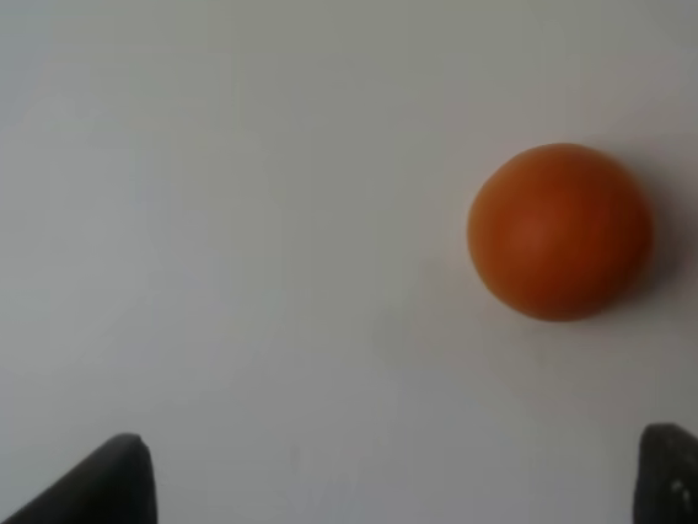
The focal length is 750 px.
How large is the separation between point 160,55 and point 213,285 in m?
0.099

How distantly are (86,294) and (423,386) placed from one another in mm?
146

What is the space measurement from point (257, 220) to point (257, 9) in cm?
8.7

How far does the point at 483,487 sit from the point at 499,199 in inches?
4.51

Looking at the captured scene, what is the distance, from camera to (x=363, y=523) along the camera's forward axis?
0.997 feet

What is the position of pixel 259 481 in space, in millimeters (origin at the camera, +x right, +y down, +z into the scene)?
(-37, 90, 309)

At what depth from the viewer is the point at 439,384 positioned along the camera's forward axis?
29.9cm

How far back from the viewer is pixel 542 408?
0.962 feet

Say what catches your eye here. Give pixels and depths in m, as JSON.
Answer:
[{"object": "fruit", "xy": [559, 230], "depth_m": 0.259}]

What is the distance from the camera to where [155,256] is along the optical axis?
0.316m

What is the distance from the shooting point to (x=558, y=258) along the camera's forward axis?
0.259 m

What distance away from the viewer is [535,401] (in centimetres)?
29.4

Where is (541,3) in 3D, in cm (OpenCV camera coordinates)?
(7.6, -10.2, 29.7)

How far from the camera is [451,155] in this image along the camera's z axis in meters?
0.300

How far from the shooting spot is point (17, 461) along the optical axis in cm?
32.3
